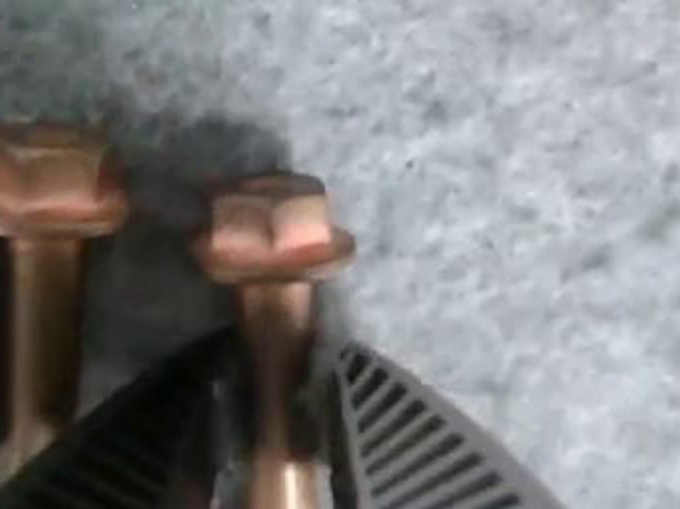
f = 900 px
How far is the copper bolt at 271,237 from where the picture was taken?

approximately 3.8 in

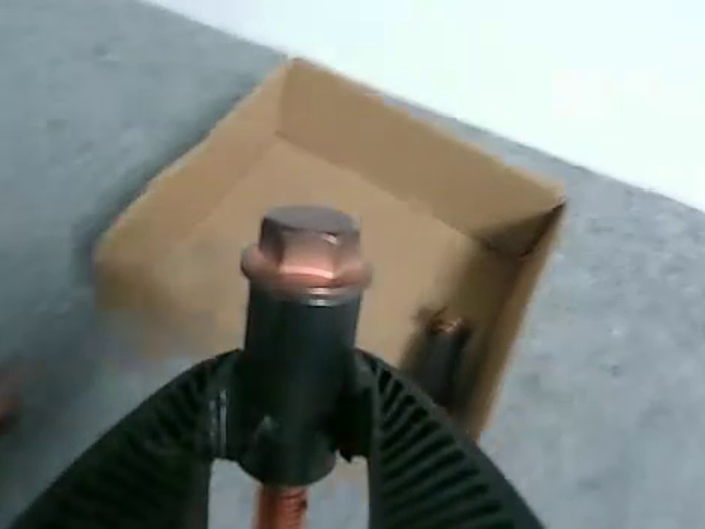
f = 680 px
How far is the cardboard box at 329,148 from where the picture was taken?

approximately 14.3 in

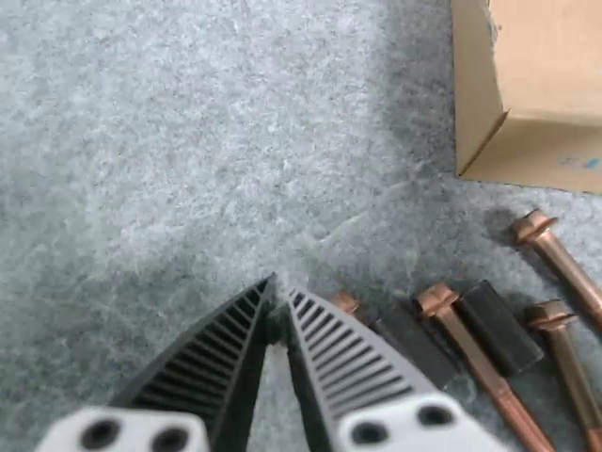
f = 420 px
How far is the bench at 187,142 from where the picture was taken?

approximately 7.9 in

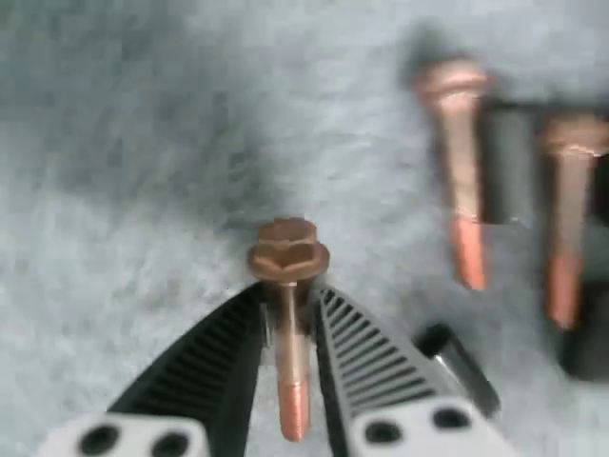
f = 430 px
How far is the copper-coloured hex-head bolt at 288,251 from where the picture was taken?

approximately 4.5 in

